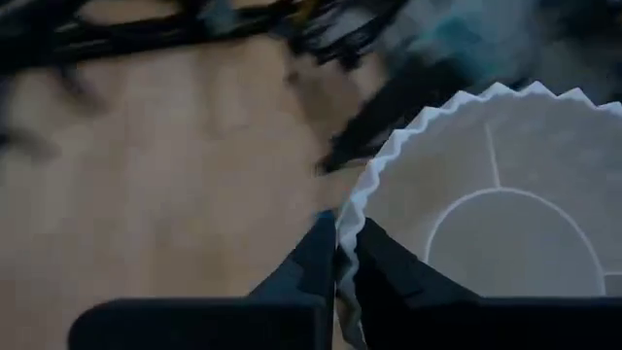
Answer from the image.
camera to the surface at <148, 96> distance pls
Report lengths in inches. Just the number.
24.2
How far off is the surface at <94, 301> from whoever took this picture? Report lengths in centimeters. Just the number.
44.2
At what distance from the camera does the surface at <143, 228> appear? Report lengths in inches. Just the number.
19.4
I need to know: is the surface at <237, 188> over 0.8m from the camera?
No.
